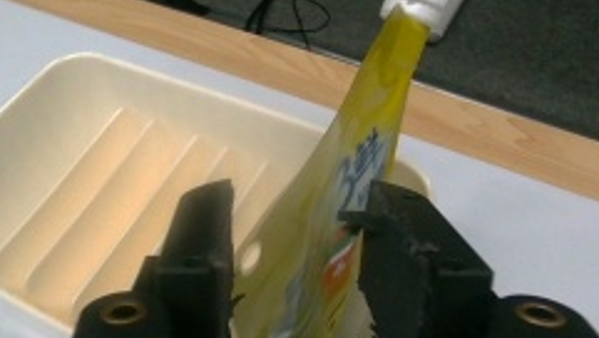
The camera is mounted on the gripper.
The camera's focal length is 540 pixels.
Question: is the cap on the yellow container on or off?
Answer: it's on

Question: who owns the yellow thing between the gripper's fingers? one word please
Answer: unknown

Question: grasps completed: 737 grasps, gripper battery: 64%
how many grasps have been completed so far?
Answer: 737 grasps have been completed so far.

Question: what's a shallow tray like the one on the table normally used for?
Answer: it's normally used for holding or carrying small items.

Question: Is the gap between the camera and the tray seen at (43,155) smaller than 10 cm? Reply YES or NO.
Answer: NO

